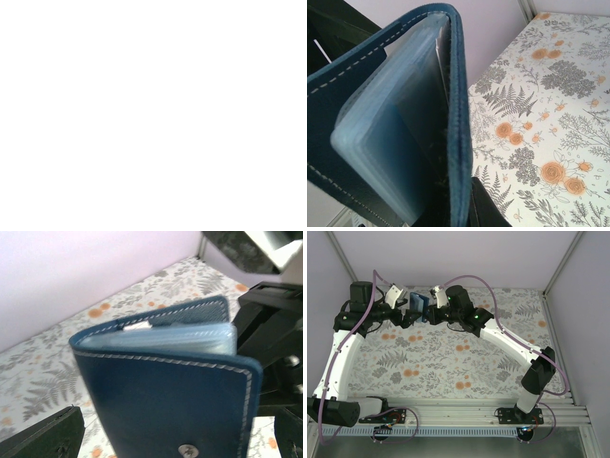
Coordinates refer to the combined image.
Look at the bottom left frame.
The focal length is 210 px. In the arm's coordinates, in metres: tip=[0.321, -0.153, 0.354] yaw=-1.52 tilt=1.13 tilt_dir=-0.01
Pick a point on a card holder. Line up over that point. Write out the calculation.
Card holder: at (172, 396)
Where the gripper would land: (179, 418)
Offset right in the image ≈ -0.004 m
Offset up in the image ≈ 0.001 m
Image right, in the arm's axes = (cos(yaw), sin(yaw)) = (cos(-1.52), sin(-1.52)) = (0.051, -0.999)
Image up, in the arm's axes = (-sin(yaw), cos(yaw)) = (0.999, 0.051)
Move = offset right × image right + offset up × image up = -0.004 × (0.051, -0.999) + 0.001 × (0.999, 0.051) = (0.001, 0.004) m
Goal = tip + move = (0.321, -0.153) + (0.001, 0.004) = (0.322, -0.149) m
Distance to move = √(0.001² + 0.004²) = 0.004 m
Lined up before the move (within 0.02 m)? 0.004 < 0.02, so yes
